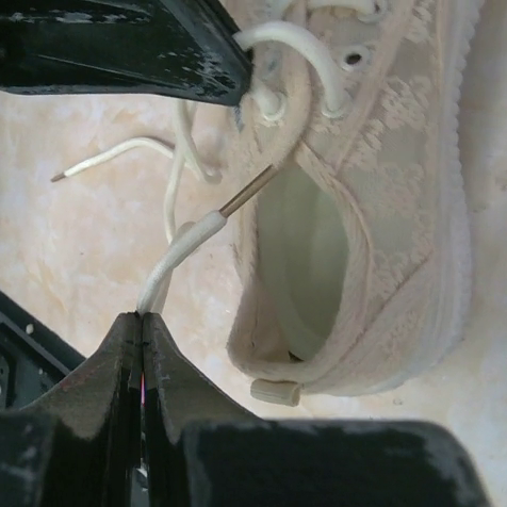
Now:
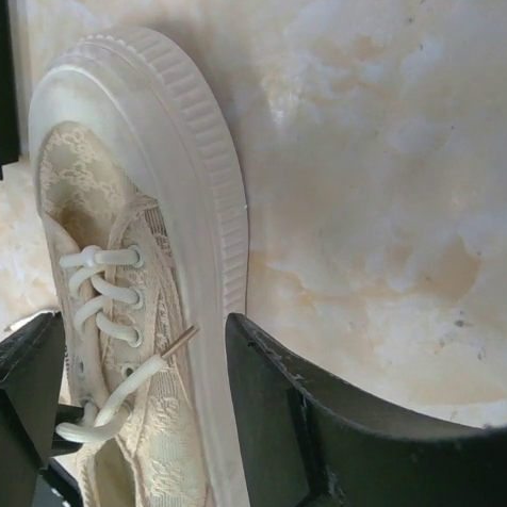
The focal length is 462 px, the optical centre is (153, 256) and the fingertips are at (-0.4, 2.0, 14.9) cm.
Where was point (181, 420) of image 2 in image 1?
[430, 111]
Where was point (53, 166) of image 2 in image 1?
out of view
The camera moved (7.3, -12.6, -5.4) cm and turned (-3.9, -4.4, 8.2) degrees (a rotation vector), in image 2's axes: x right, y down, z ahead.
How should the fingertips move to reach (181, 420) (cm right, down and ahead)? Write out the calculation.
In image 1: (430, 111)
Lens distortion: small
With the camera's turn undone = (430, 111) rotated by (3.9, 4.4, -8.2) degrees = (461, 23)
Parallax in y = 23 - 420 = -397 px
Pixels from centre = 23 - 256 = -233 px
Depth = (focal length * move down - pixels from centre * move ahead) / parallax = (462 * (-12.6) - (-233) * (-5.4)) / (-397) = (-5821.2 - 1258.2) / (-397) = -7079.4 / (-397) = 17.8 cm
Right of the camera = (x - centre x) * depth / focal length = (181 - 153) * 17.8 / 462 = 1.1 cm
Down from the camera = (y - centre y) * depth / focal length = (420 - 256) * 17.8 / 462 = 6.3 cm
Offset = (right, down, depth) - fingertips = (1.1, 6.3, 17.8) - (-0.4, 2.0, 14.9) = (1.5, 4.3, 2.9) cm
Between the fingers? no
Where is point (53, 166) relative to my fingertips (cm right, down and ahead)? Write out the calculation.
In image 1: out of view, so can't triangulate
Depth by eye ~ 19.5 cm
Right of the camera = (x - centre x) * depth / focal length = (53 - 153) * 19.5 / 462 = -4.2 cm
Down from the camera = (y - centre y) * depth / focal length = (166 - 256) * 19.5 / 462 = -3.8 cm
Offset = (right, down, depth) - fingertips = (-4.2, -3.8, 19.5) - (-0.4, 2.0, 14.9) = (-3.8, -5.8, 4.6) cm
Between the fingers? no
